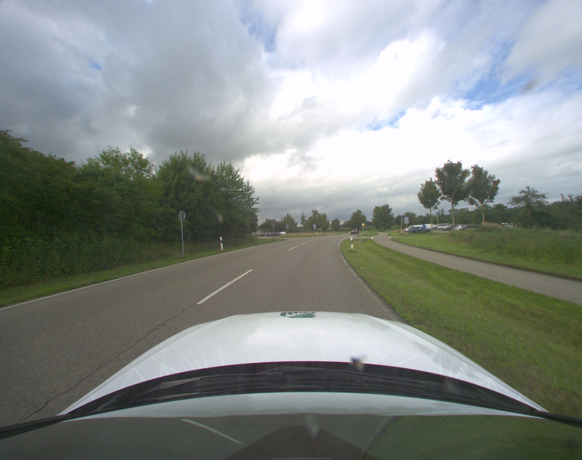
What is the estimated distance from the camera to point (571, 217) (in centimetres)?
2809

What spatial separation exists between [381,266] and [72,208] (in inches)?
536

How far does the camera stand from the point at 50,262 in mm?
7365

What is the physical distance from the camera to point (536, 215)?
27.0m

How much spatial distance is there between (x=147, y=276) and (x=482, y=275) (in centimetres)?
1117

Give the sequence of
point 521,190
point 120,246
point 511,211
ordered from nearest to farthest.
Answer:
1. point 120,246
2. point 521,190
3. point 511,211

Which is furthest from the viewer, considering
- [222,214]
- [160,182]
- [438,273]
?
[222,214]

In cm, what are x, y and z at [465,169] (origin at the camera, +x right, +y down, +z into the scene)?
(1537, -522, 1960)

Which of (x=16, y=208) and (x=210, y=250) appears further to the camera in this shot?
(x=210, y=250)

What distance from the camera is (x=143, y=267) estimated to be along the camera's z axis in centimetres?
899

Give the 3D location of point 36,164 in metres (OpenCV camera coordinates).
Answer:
(-9.85, -2.40, 8.29)

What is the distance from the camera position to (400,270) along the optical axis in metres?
8.40

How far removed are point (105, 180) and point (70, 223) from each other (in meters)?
2.60

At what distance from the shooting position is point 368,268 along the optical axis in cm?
800

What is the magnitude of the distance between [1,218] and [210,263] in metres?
7.42

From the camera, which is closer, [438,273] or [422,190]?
[438,273]

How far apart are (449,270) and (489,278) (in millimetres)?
1275

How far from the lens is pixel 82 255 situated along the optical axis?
8544 millimetres

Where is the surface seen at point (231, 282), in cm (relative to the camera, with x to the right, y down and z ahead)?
(-183, 152, 623)

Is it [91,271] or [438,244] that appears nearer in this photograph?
[91,271]

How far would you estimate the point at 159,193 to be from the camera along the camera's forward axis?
14185 millimetres

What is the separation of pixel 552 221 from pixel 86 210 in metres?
44.1

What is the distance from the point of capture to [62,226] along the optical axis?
10.0m
